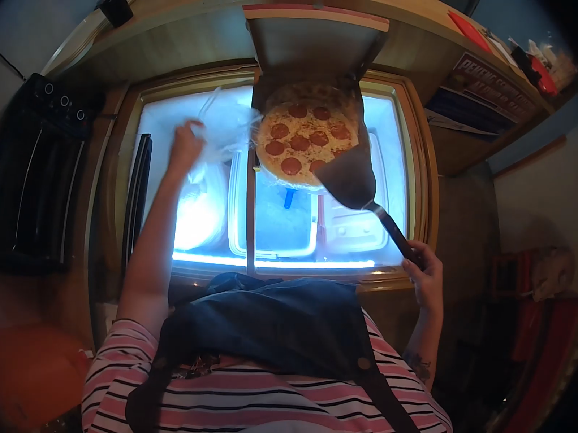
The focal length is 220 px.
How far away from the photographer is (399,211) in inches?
23.75

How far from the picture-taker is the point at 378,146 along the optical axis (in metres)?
0.736

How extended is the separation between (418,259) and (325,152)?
284mm

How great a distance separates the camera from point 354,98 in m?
0.517

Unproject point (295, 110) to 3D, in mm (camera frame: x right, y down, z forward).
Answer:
(18, -249, 483)

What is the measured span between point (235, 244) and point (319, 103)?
511 mm

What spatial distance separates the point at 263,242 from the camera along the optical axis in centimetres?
94.2

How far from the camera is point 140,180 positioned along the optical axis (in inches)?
18.06

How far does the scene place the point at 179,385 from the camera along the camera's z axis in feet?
0.418

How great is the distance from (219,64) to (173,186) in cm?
47.9

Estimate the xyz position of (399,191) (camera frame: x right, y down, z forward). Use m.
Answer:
(0.331, -0.073, 0.603)

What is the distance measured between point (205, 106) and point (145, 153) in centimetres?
22.0

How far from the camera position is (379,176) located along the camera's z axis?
0.717m

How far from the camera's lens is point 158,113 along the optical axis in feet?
2.005

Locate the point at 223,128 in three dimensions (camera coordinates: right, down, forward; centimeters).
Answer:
(-12.5, -17.3, 39.9)

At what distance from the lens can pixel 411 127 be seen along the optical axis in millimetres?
524

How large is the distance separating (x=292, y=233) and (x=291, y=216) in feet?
0.249

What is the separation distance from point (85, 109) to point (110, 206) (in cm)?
37.1
